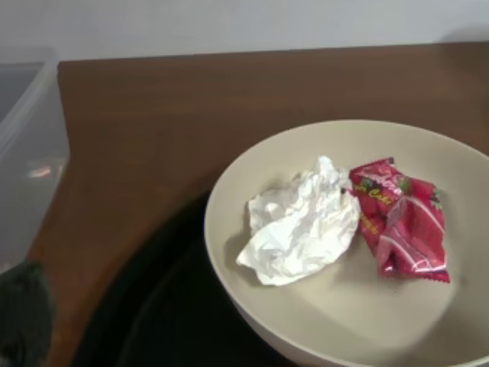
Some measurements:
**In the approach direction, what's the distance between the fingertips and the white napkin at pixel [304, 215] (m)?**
0.160 meters

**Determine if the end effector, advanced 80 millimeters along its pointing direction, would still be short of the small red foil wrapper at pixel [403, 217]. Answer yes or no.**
yes

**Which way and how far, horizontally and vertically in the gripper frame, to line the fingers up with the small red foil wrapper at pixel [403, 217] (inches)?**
right 2.8 inches, down 4.7 inches

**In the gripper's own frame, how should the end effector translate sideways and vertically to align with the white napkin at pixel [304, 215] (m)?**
right 0.008 meters, down 0.109 meters

